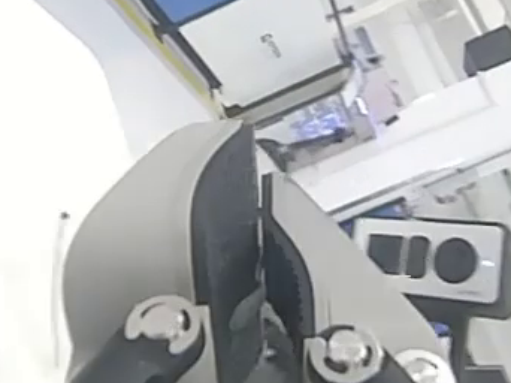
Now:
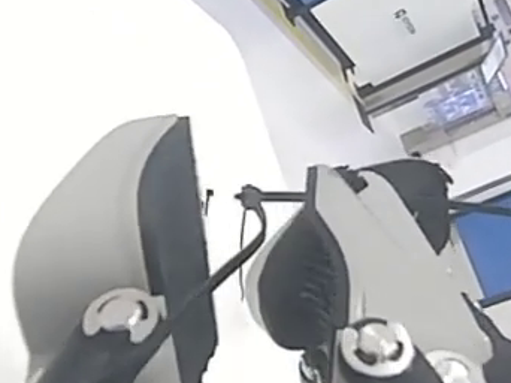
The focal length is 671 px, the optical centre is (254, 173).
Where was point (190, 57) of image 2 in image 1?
[47, 69]
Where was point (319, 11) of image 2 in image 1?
[186, 29]
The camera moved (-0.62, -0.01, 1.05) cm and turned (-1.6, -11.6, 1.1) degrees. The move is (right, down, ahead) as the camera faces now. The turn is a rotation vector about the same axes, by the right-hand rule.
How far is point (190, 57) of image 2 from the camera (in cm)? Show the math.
Match in image 1: (47, 69)
Lens distortion: small
With the camera's turn undone = (47, 69) rotated by (1.6, 11.6, -1.1) degrees = (186, 57)
Shift in x = 186 - 190 = -4 px, too small to triangulate
Estimated depth: about 61.1 cm
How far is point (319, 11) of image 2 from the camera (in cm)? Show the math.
Match in image 1: (186, 29)
Lens distortion: small
With the camera's turn undone = (186, 29) rotated by (1.6, 11.6, -1.1) degrees = (319, 9)
Shift in y = 9 - 11 = -2 px, too small to triangulate
Estimated depth: about 363.9 cm
